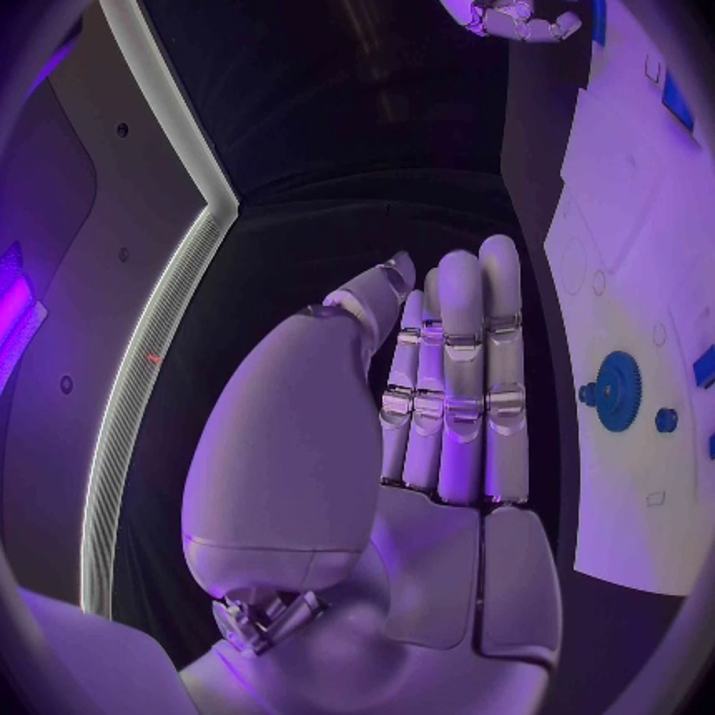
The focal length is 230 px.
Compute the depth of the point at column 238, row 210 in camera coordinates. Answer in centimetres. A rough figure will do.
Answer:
About 138 centimetres.
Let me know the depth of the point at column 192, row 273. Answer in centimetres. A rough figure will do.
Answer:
Looks like 116 centimetres.
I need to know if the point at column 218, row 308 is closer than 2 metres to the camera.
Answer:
Yes
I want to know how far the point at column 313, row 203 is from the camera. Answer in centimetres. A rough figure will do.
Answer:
About 108 centimetres.
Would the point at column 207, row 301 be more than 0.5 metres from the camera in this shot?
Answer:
Yes
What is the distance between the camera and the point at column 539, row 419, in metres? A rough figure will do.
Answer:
I'd estimate 0.46 metres.
